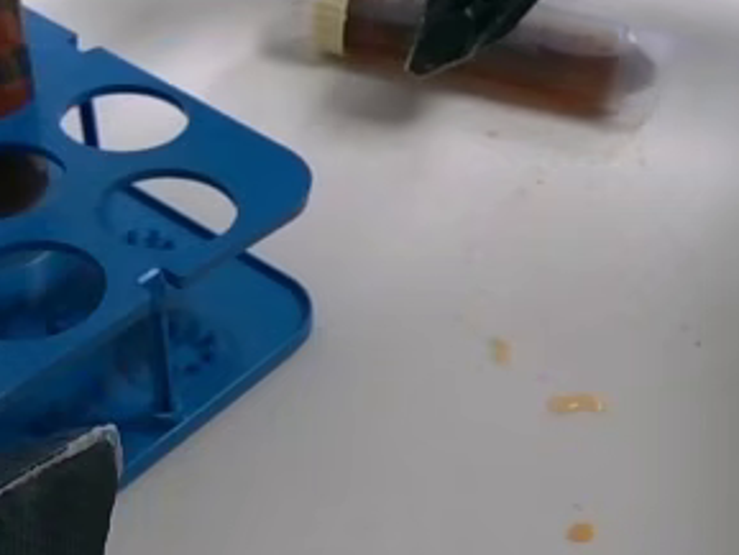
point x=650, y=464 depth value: 8.7 inches
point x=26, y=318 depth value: 7.7 inches
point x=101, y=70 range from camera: 9.7 inches
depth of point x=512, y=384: 9.3 inches
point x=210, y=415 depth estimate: 8.6 inches
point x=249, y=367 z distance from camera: 9.0 inches
